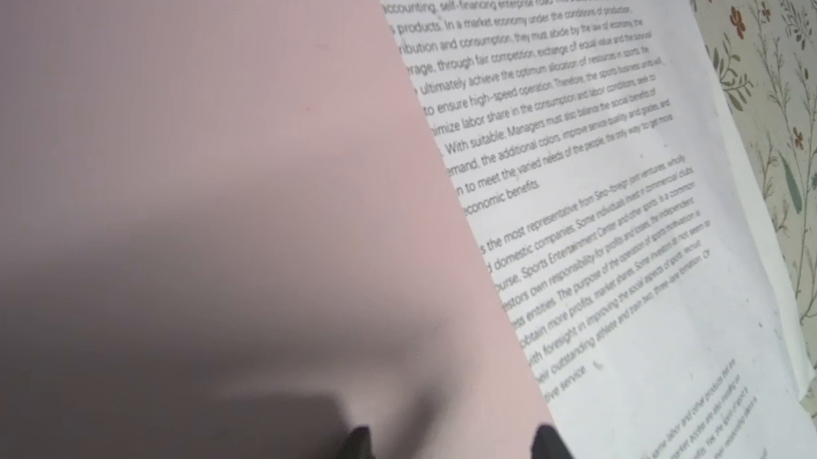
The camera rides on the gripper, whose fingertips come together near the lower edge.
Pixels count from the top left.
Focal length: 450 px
left or right from the gripper to the pale pink folder: left
wrist image vertical delta from the gripper axis to the pale pink folder: up 4.0 cm
depth of the pale pink folder: 8.2 cm
